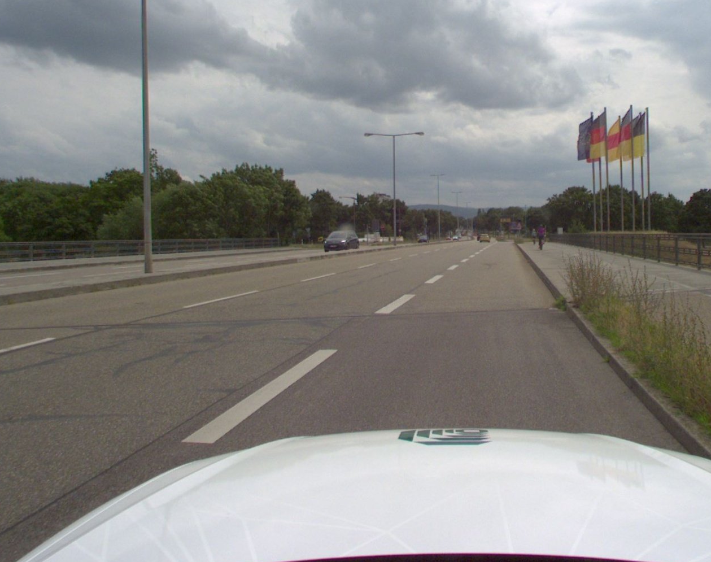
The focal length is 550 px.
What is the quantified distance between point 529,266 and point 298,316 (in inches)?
607

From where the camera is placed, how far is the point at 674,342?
15.6 feet

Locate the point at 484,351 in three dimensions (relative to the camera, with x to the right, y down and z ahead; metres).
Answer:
(1.65, 0.86, 6.83)

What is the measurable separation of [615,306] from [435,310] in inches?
131

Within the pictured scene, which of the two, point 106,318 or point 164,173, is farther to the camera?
point 164,173

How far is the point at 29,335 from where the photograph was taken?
8.51 metres

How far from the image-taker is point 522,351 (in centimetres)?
671

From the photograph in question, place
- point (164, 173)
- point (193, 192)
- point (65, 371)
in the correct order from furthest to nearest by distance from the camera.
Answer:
point (164, 173), point (193, 192), point (65, 371)

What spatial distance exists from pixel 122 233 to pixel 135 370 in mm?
63548

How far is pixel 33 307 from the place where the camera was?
1145 centimetres

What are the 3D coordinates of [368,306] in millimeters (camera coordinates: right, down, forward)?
(313, 469, 10971)

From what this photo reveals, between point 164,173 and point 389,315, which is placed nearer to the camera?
point 389,315

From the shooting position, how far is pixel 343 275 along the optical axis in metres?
18.6

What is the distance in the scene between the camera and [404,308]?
10560mm

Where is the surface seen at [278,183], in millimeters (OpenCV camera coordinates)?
(-8589, -11271, 65094)

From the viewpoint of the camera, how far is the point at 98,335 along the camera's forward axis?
8.38 m

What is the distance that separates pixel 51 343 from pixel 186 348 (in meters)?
1.92

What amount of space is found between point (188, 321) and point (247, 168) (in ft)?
195

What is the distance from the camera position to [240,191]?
5698 cm

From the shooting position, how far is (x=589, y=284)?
8.26 m

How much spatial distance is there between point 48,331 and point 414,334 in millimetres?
5257

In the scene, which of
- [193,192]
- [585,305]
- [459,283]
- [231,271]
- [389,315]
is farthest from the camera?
[193,192]
